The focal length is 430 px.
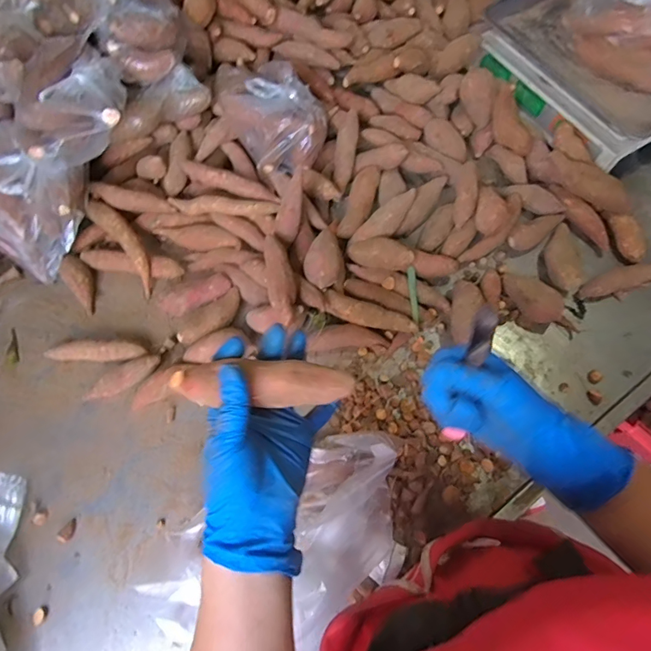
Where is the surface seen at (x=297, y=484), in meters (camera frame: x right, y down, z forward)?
(-0.019, 0.110, 0.302)

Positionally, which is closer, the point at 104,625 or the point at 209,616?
the point at 209,616

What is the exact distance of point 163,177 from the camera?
2.125 ft

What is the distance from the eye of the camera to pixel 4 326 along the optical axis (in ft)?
2.041

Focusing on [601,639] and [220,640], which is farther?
[220,640]

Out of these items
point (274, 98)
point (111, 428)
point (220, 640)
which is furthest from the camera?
point (274, 98)

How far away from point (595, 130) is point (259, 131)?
19.20 inches

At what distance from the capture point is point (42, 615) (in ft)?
1.533

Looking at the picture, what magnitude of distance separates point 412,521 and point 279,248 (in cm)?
36.5

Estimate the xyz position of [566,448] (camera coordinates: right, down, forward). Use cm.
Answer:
(18.1, 9.2, 32.8)

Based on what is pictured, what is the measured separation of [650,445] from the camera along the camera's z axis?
974 millimetres

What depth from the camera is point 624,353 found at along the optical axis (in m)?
0.568

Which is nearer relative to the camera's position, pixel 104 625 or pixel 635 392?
pixel 104 625

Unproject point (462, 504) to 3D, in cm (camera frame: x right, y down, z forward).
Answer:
(15.9, 20.7, 50.4)

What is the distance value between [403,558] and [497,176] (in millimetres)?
556

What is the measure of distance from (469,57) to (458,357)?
57.1 centimetres

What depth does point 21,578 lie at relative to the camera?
1.581 ft

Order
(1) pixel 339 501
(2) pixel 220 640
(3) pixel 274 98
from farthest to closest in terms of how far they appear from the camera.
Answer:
(3) pixel 274 98
(1) pixel 339 501
(2) pixel 220 640

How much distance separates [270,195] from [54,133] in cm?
27.6

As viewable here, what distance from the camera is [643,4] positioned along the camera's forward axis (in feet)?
1.805

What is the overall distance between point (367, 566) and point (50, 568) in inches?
13.95

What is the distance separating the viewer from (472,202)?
0.613 meters

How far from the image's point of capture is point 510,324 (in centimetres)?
58.7
